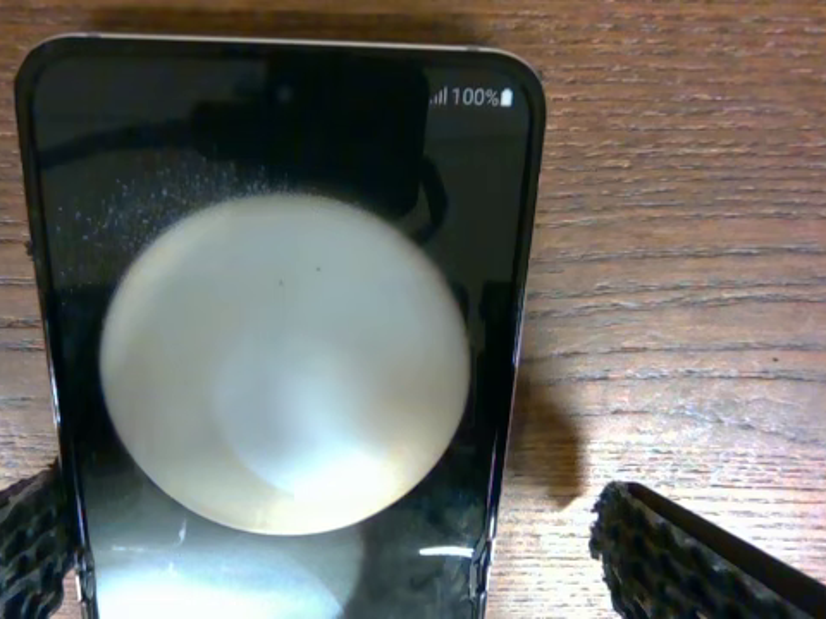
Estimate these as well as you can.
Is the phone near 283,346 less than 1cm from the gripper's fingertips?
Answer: No
